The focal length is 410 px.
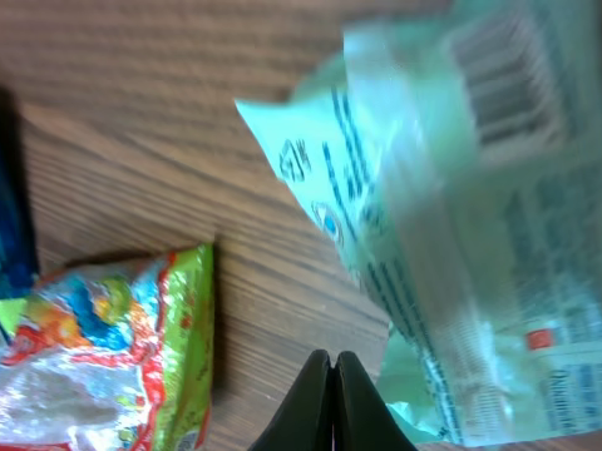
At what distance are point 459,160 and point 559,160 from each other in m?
0.019

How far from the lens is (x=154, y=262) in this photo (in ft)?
0.566

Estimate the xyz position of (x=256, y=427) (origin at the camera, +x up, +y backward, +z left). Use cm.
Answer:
(-10.9, -22.1, 2.3)

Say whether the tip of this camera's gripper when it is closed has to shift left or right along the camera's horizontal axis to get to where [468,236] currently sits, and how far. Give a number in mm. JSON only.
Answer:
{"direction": "right", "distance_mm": 27}

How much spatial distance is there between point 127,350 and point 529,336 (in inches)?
5.71

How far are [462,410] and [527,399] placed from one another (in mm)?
15

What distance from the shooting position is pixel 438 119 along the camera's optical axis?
0.243ft

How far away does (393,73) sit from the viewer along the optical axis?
0.075m

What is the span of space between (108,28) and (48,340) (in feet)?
0.397

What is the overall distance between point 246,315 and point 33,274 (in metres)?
0.140

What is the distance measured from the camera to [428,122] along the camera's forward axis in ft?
0.244

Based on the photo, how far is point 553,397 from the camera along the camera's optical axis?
8.9 centimetres

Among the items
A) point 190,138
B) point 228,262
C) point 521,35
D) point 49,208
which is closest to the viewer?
point 521,35

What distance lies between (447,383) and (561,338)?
0.089 feet

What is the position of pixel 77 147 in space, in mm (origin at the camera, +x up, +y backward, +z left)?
(33, -179, 94)

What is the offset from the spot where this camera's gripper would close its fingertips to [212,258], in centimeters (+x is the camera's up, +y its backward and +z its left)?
(2.1, -7.5, 4.3)

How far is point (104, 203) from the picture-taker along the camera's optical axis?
189 millimetres

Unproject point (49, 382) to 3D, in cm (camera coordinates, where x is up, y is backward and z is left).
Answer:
(-6.3, -17.0, 10.0)

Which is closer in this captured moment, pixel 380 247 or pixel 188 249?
pixel 380 247

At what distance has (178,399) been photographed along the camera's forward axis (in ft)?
0.557

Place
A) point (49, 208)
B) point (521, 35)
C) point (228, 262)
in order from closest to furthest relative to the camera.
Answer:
1. point (521, 35)
2. point (228, 262)
3. point (49, 208)

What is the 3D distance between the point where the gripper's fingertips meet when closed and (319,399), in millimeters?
26

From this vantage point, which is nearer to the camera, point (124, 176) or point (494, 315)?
point (494, 315)

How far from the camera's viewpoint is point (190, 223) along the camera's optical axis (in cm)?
17.0

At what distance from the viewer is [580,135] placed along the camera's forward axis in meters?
0.073

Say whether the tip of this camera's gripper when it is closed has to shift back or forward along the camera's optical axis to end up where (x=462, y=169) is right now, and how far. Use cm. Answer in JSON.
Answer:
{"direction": "back", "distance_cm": 1.9}

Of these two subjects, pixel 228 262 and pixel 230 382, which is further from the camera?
pixel 230 382
